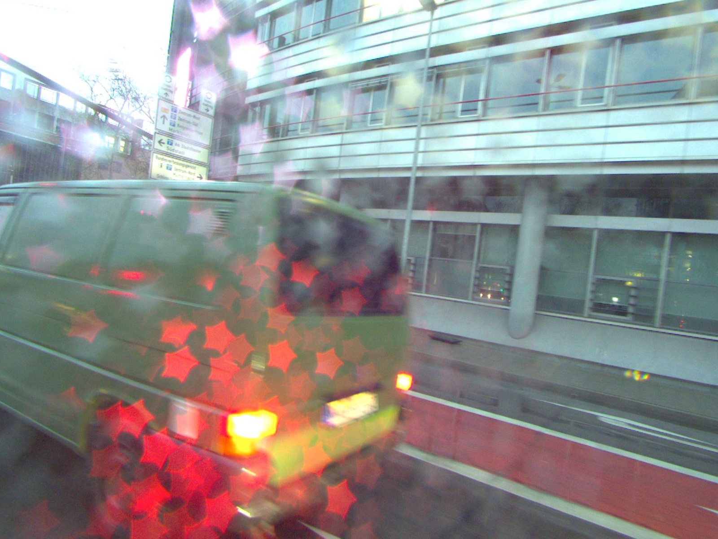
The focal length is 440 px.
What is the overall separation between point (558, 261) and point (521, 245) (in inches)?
50.6

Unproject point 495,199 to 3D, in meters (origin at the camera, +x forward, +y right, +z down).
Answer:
(12.53, 3.88, -1.91)

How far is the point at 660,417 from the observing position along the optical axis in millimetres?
7148

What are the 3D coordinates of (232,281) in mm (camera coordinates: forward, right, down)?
(2027, -574, 53)

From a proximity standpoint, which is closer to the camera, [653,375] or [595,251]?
[653,375]

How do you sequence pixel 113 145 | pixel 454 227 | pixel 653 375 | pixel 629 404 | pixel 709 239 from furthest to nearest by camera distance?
pixel 113 145 > pixel 454 227 > pixel 709 239 > pixel 653 375 > pixel 629 404

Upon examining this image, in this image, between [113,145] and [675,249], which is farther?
[113,145]

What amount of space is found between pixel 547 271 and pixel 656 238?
2.54 m

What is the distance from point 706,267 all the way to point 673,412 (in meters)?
4.61

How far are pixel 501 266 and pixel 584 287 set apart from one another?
7.12ft

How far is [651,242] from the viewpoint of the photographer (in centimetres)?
1056

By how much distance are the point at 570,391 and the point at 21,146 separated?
67.9 meters

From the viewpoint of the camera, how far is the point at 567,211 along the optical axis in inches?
452

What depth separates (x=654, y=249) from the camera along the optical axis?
10493mm

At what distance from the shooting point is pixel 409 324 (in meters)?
3.14

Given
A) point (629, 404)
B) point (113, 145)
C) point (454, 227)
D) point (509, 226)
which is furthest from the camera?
point (113, 145)

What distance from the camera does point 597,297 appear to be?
1107cm

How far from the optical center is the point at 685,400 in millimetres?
7916

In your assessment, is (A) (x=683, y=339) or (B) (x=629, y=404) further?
(A) (x=683, y=339)

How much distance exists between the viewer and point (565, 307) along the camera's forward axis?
1135cm

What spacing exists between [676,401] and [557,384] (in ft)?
6.60

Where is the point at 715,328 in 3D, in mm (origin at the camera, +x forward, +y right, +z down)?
(9635, 7944, 1251)

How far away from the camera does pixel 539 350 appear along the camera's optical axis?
1066 cm
